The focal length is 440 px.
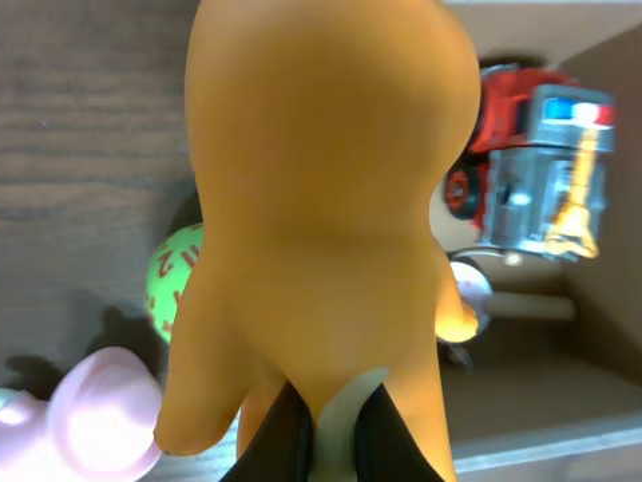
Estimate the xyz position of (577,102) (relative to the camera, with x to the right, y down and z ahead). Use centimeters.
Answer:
(11.7, -6.3, 19.6)

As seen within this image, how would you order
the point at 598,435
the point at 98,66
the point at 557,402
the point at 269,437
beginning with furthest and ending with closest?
the point at 98,66
the point at 557,402
the point at 598,435
the point at 269,437

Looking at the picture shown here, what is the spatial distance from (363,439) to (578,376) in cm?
23.1

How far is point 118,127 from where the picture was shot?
0.243 metres

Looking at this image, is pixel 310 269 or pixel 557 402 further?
pixel 557 402

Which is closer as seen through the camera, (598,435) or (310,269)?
(310,269)

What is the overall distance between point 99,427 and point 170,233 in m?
0.105

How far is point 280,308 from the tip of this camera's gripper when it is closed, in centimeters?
3.1

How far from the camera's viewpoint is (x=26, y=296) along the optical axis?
24.4 centimetres

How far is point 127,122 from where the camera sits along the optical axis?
243mm

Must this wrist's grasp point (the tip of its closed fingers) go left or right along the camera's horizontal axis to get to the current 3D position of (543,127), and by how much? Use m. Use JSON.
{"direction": "right", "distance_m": 0.102}

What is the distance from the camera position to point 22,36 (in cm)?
23.3

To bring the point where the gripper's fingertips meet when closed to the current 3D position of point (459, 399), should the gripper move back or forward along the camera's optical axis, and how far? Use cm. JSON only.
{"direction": "forward", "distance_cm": 13.5}

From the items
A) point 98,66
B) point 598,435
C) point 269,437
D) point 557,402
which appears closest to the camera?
point 269,437

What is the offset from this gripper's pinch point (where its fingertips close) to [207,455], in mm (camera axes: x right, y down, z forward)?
(-69, 96, 167)

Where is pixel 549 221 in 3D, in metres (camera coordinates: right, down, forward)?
(0.107, -0.009, 0.201)

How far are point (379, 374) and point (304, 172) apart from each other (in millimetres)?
36

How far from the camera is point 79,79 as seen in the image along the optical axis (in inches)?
9.39

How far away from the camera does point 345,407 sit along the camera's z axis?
69mm

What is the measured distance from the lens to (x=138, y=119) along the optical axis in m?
0.244

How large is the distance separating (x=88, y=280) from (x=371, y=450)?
0.232 metres

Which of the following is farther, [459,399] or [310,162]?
[459,399]

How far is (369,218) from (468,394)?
197 mm

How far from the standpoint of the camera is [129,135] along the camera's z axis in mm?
244

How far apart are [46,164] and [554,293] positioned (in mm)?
315

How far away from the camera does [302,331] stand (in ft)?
0.239

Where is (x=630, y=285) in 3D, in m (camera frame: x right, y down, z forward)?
(0.161, 0.023, 0.222)
